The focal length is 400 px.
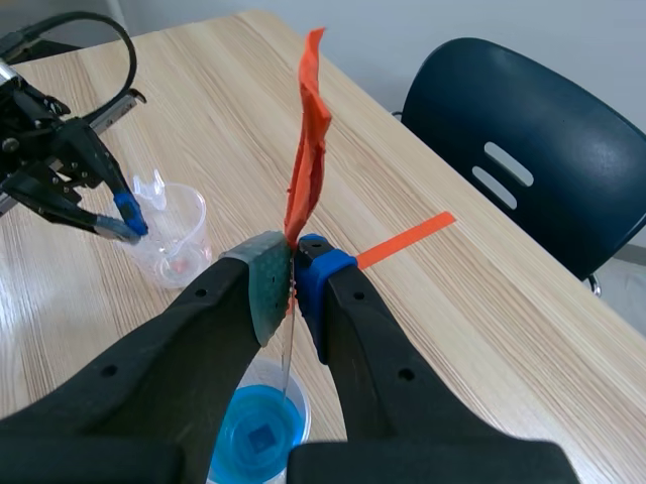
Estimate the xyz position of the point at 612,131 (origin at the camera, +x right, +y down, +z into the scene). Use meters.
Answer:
(0.382, -0.147, 0.527)

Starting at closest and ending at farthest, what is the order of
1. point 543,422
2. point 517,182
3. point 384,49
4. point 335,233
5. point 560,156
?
point 543,422, point 335,233, point 560,156, point 517,182, point 384,49

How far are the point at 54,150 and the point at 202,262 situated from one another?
195mm

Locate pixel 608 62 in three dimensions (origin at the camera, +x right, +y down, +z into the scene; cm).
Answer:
(59.5, -38.1, 83.1)

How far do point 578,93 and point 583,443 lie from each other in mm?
470

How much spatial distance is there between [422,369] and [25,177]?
300mm

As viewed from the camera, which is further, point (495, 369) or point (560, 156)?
point (560, 156)

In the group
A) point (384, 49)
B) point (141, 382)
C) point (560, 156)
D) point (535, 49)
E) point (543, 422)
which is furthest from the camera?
point (384, 49)

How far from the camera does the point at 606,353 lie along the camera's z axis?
41.6 cm

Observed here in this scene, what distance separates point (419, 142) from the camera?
0.61m

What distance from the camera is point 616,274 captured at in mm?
1366

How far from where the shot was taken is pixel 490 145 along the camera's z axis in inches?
27.12

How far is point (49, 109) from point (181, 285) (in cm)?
22.3

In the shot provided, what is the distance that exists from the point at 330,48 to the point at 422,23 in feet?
0.86

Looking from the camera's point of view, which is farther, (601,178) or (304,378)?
(601,178)

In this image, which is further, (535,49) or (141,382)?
(535,49)

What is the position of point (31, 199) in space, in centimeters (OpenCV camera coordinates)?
(-20.2, -2.8, 26.4)

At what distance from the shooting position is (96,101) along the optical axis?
26.18 inches

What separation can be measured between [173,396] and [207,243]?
38.1cm

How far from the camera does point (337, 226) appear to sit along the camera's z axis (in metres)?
0.51

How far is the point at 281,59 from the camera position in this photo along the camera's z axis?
0.75m

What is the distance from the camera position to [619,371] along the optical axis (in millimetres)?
404

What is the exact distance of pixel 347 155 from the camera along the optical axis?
59.5cm
